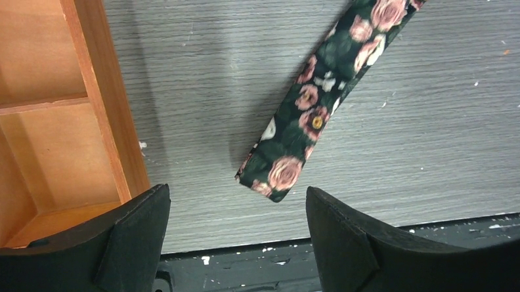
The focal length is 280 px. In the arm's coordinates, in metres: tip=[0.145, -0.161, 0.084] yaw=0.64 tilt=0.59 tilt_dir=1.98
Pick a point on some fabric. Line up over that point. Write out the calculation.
Fabric: at (373, 20)
Where the gripper would land: (224, 153)
Gap right in the image ≈ 0.102 m
Gap up in the image ≈ 0.095 m
Image right, in the arm's axes = (cos(yaw), sin(yaw)) = (cos(0.64), sin(0.64)) = (0.802, 0.597)
Image up, in the arm's axes = (-sin(yaw), cos(yaw)) = (-0.597, 0.802)
Move = gap right × image right + gap up × image up = 0.102 × (0.802, 0.597) + 0.095 × (-0.597, 0.802) = (0.025, 0.137) m
Goal = tip + move = (0.145, -0.161) + (0.025, 0.137) = (0.170, -0.024) m
Length of the move = √(0.025² + 0.137²) = 0.139 m
Lined up already (within 0.02 m)? 0.139 ≥ 0.02, so no
